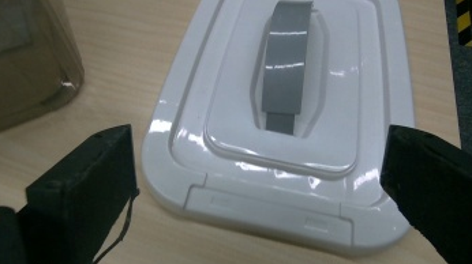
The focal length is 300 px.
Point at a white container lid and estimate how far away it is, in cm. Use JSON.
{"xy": [283, 185], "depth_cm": 17.7}
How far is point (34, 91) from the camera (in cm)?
20.5
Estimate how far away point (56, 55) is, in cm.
20.8
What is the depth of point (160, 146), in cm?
18.4
